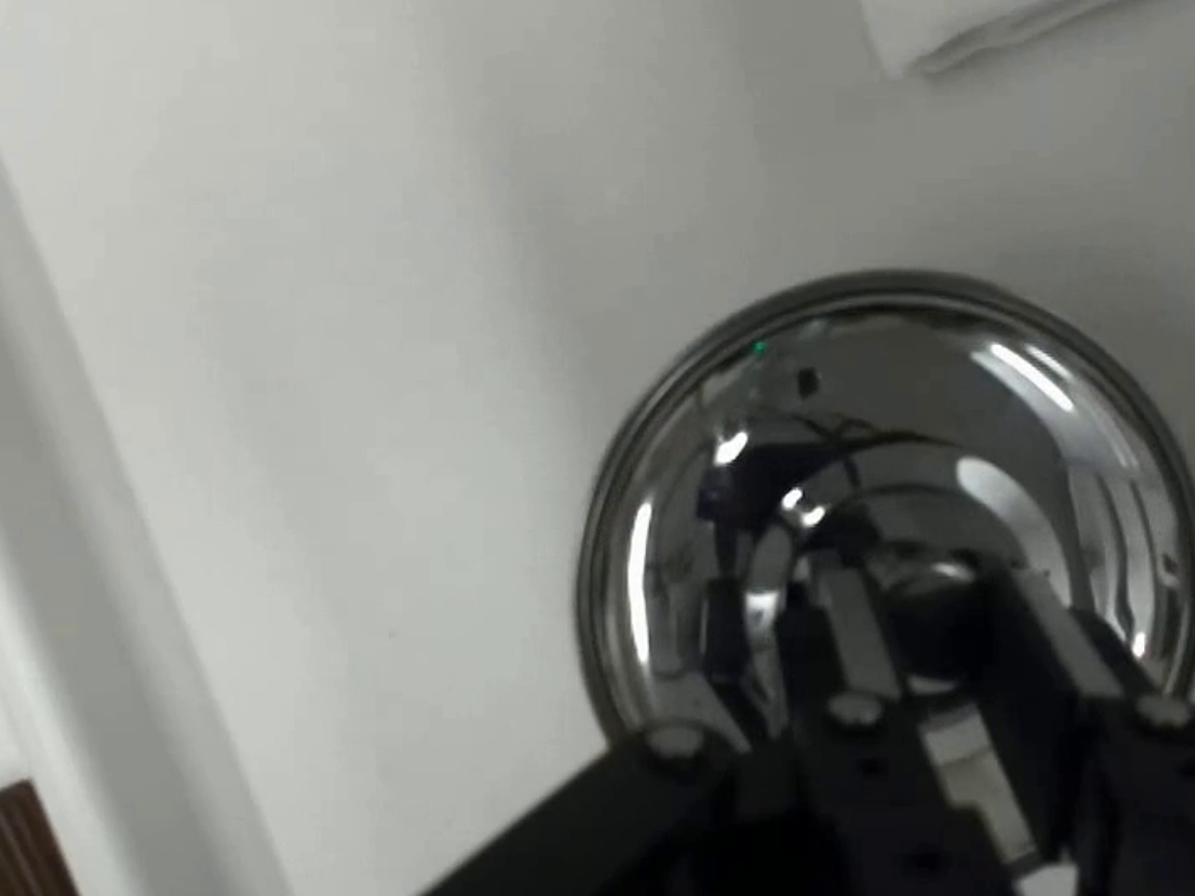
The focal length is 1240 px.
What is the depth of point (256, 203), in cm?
24.3
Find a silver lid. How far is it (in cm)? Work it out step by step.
Location: (891, 425)
Endpoints: (585, 532), (1181, 463)
Apparent size = sqrt((1181 - 585)^2 + (532 - 463)^2) = 600 px
Physical size ≈ 9.0 cm
Depth = focal length * physical size / apparent size = 1240 * 9.0 / 600 = 18.6 cm
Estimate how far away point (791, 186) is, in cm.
23.3
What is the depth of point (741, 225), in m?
0.23
